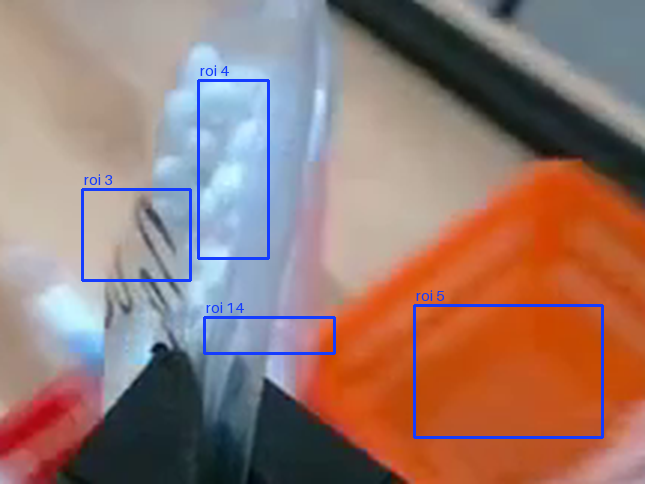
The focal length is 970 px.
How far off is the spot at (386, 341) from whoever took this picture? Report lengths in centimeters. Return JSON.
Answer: {"result_cm": 32.7}
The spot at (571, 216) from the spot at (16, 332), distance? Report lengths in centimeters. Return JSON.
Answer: {"result_cm": 20.8}
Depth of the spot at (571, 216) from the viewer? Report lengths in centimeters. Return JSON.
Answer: {"result_cm": 33.9}
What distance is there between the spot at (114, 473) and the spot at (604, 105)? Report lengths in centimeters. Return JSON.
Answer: {"result_cm": 35.3}
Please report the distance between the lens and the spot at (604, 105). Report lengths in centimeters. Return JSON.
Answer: {"result_cm": 39.7}
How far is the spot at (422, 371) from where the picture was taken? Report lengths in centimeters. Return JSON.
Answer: {"result_cm": 34.8}
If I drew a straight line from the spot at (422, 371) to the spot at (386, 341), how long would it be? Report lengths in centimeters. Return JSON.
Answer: {"result_cm": 2.7}
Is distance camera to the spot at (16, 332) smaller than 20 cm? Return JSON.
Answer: {"result": false}
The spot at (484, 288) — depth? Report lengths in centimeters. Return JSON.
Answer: {"result_cm": 34.8}
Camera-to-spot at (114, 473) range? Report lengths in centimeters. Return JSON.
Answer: {"result_cm": 7.3}
